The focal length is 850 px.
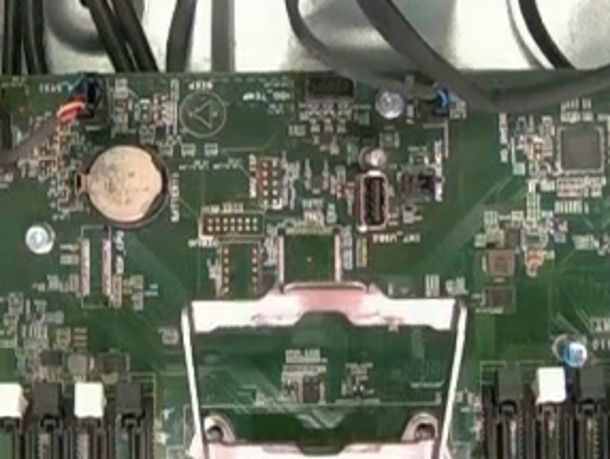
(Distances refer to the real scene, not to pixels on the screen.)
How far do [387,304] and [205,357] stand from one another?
0.05 meters

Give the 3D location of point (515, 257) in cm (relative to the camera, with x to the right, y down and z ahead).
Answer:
(5.6, 0.7, 22.9)

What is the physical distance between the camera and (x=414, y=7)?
0.796 feet

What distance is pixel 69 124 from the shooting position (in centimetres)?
22.7

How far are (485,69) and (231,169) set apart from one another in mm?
79

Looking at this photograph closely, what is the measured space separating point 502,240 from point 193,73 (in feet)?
0.31

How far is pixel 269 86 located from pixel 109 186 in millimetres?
50

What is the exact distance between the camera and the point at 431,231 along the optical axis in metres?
0.23

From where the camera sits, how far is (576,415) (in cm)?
22.2

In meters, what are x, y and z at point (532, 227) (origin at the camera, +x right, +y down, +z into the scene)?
(0.061, -0.001, 0.229)

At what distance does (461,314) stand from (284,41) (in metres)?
0.09

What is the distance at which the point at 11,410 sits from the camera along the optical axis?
0.684 feet

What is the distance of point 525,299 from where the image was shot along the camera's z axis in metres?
0.23

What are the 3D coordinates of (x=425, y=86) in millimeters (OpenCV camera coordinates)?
(33, -39, 228)

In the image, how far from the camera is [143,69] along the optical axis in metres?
0.24

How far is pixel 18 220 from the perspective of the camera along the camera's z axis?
0.745 feet

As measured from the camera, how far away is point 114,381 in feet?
0.74

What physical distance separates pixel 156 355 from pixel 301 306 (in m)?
0.04
